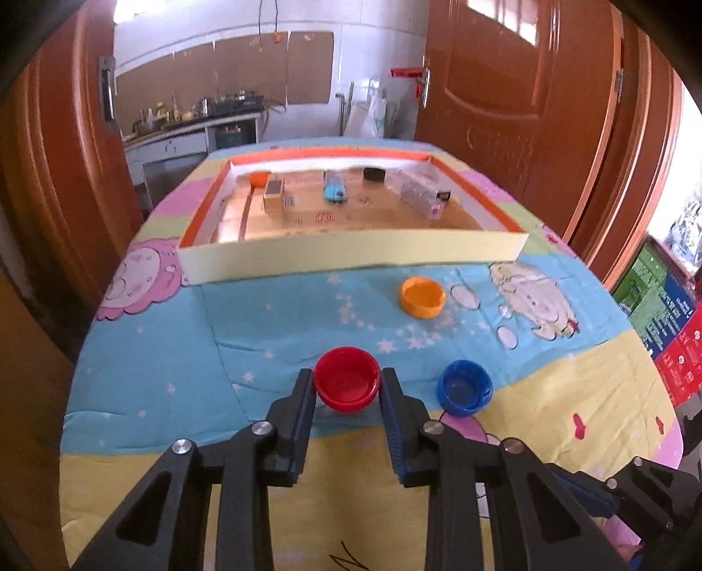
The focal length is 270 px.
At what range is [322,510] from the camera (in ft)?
0.299

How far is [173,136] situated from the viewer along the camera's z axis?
1154mm

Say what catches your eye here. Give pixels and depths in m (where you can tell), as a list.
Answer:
- clear case (421, 197)
- blue cap (465, 385): 0.135 m
- blue lighter (335, 189): 0.265 m
- shallow cardboard box (351, 257): 0.192 m
- wooden block (273, 197): 0.238 m
- red bottle cap (346, 388): 0.124 m

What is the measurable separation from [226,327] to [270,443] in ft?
0.329

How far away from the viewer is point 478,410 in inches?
4.69

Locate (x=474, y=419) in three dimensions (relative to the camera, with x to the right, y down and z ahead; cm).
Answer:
(6.7, 6.0, 12.4)

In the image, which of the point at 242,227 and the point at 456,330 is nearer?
the point at 456,330

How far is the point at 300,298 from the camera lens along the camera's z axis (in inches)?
6.92

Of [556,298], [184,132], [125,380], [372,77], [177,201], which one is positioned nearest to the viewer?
[125,380]

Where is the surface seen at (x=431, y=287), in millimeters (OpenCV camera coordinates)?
(57, -13, 178)

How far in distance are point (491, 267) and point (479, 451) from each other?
7.60 inches

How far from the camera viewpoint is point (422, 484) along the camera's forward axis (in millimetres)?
66

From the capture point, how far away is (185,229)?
0.172 metres

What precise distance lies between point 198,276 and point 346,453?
0.501 feet

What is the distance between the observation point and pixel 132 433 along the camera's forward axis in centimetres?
9.9

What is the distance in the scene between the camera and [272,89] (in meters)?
1.476

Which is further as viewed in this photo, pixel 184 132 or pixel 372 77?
pixel 372 77

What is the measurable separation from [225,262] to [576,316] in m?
0.301
